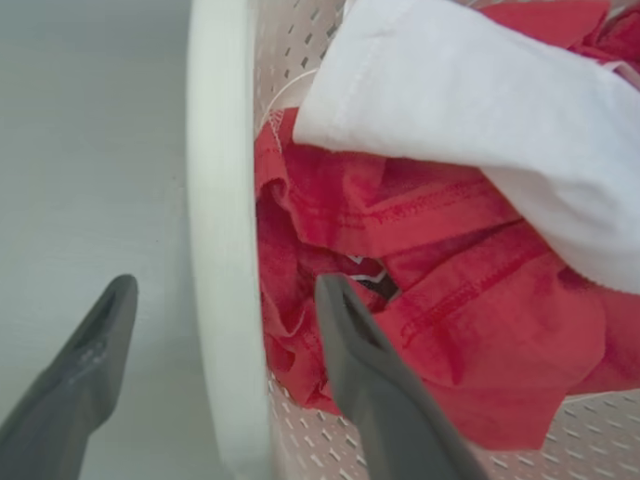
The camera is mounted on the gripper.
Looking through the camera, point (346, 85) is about 14 centimeters away.
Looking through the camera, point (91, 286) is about 23 centimeters away.
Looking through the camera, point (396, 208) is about 17 centimeters away.
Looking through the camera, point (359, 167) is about 17 centimeters away.
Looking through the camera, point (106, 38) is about 24 centimeters away.
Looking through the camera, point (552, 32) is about 21 centimeters away.
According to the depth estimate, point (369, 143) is 15 centimeters from the camera.
